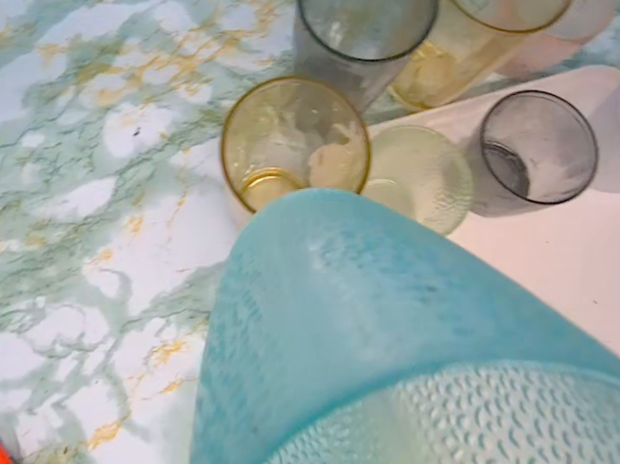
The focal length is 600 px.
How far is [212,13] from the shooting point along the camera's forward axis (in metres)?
0.495

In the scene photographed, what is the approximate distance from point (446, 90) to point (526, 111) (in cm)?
5.2

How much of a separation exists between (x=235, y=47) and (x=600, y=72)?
287 mm

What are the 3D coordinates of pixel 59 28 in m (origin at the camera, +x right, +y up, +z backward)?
(-0.213, 0.164, -0.471)

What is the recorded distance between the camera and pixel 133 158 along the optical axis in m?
0.462

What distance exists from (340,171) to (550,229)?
0.203 meters

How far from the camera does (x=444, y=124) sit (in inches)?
19.80

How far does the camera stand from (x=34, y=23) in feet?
1.538

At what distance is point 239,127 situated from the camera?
34.6 cm

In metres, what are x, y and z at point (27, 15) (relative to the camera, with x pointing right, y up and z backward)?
(-0.242, 0.175, -0.468)

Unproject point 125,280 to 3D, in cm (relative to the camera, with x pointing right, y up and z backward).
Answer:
(-14.1, -3.3, -44.3)

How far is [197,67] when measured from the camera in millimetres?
484

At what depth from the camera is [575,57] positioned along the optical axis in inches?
21.03

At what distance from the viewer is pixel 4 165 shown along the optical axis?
443mm

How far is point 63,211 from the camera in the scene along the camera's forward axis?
44.4cm
